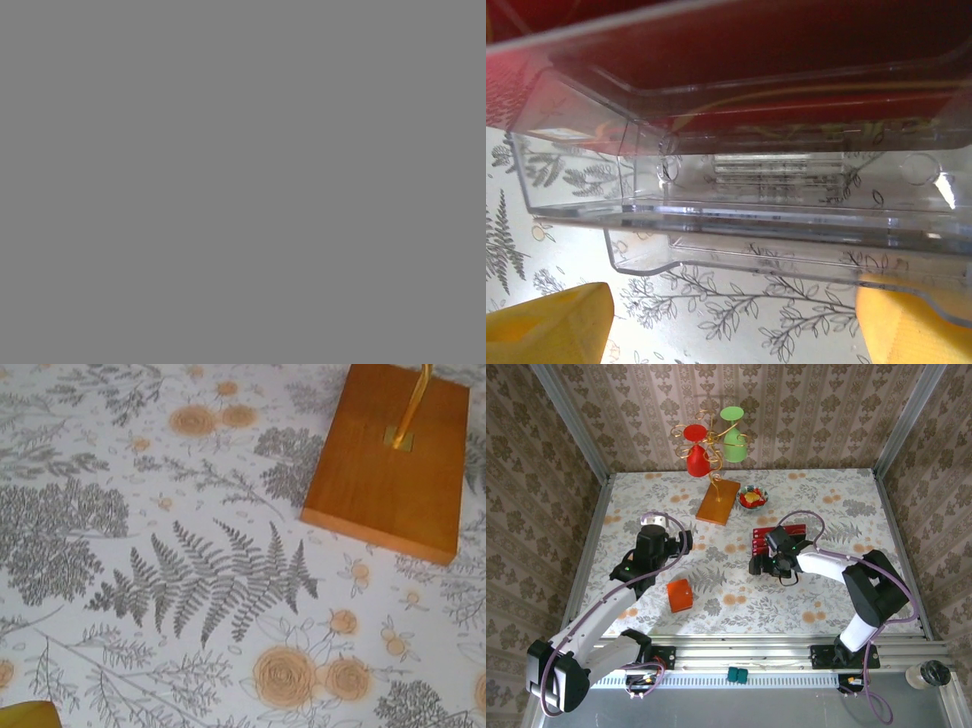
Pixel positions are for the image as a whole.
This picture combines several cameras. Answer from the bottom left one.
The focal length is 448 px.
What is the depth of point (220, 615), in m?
0.303
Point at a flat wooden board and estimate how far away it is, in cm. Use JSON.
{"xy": [391, 458], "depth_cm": 37.7}
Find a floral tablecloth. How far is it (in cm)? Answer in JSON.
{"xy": [76, 509], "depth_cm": 33.4}
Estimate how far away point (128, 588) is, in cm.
30.6
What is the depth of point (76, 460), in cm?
35.8
